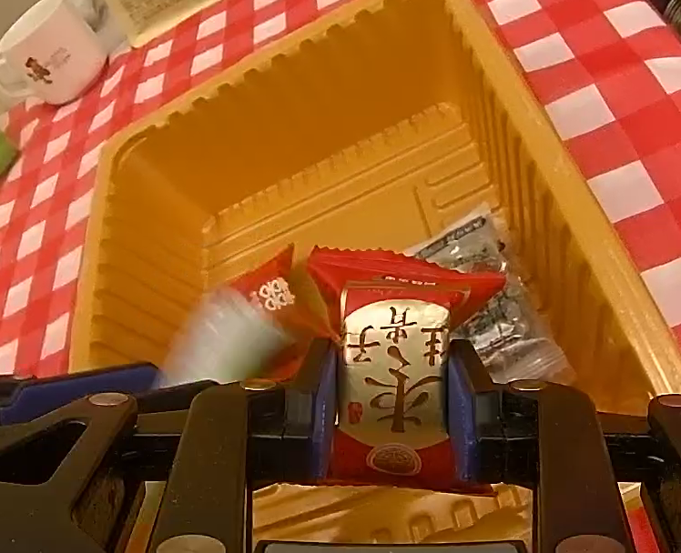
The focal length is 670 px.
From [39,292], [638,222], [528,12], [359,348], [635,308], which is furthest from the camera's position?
[39,292]

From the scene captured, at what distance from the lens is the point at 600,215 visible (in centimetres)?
19.4

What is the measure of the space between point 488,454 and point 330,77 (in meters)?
0.282

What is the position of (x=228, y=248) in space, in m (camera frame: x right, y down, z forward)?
(-0.062, -0.015, 0.372)

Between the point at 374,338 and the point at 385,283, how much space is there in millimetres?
14

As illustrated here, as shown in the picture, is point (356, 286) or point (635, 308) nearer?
point (356, 286)

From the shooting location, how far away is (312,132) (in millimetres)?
364

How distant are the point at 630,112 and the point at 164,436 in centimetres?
27.9

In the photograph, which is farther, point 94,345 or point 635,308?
point 94,345

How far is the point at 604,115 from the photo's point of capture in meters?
0.303

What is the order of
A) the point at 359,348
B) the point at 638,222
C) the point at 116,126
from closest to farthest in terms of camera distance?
the point at 359,348 < the point at 638,222 < the point at 116,126

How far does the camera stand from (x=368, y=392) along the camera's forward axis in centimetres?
13.7

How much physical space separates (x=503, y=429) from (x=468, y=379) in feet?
0.061

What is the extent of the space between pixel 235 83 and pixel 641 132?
206 mm

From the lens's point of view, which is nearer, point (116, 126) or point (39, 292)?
point (39, 292)

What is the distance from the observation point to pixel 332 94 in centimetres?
35.2

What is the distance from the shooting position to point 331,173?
1.199 ft

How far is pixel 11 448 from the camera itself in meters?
0.081

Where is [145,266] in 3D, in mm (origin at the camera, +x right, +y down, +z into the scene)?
(-98, -3, 335)

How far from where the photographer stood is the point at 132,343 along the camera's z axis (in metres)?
0.302

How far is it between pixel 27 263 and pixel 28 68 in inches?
8.26

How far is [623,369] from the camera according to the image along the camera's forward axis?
0.182 m

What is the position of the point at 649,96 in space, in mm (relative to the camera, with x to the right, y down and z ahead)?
(148, -84, 296)
